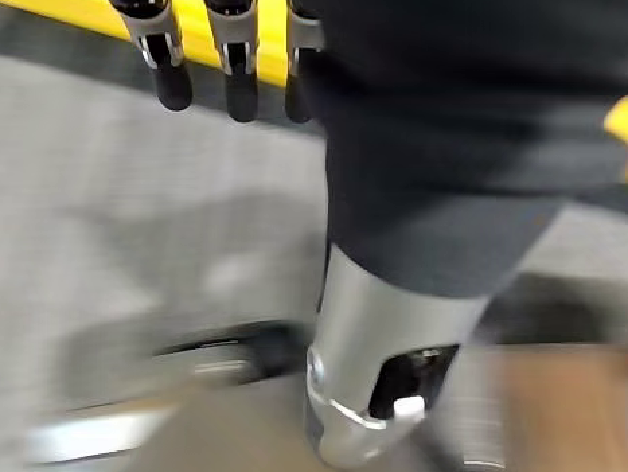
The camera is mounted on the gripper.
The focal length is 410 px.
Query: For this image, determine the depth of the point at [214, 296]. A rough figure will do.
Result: Estimated at 0.47 metres.
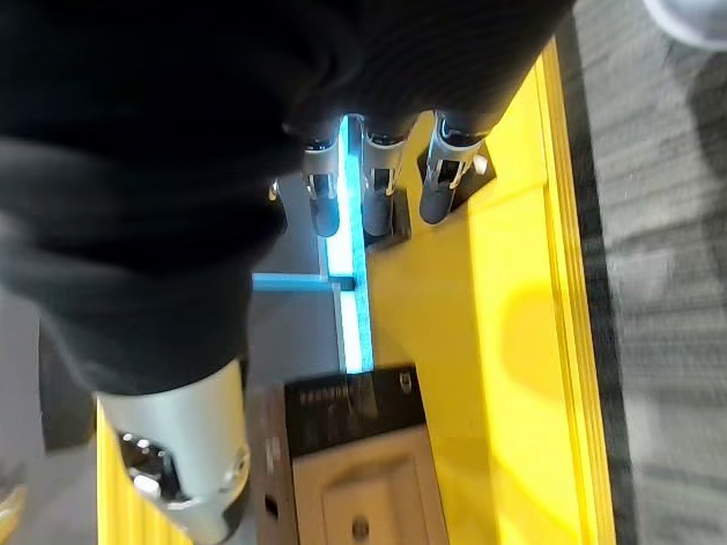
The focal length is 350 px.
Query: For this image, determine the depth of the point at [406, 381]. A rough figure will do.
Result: Estimated at 0.62 metres.
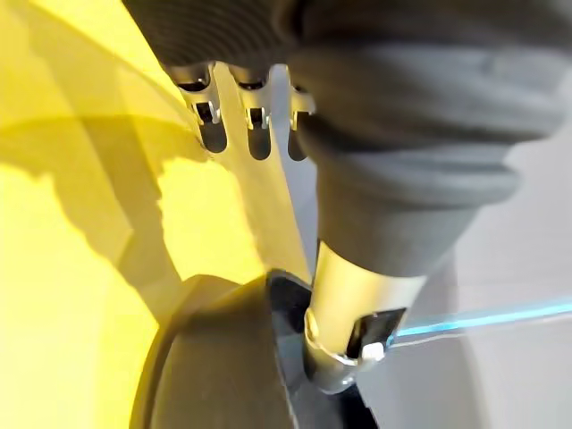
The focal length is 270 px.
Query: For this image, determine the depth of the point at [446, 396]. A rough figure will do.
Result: Estimated at 0.60 metres.
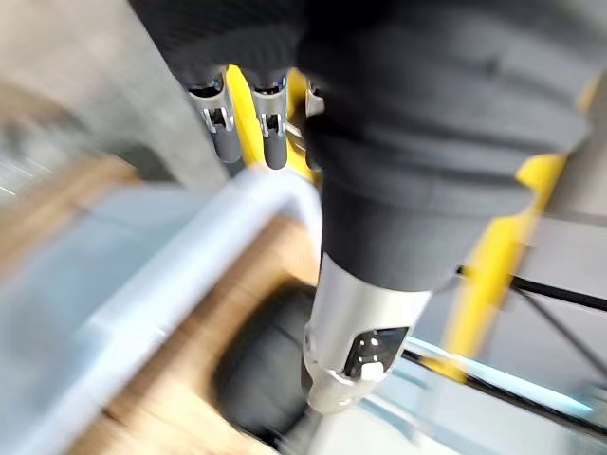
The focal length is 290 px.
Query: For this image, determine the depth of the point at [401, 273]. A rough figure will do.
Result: Estimated at 0.07 metres.
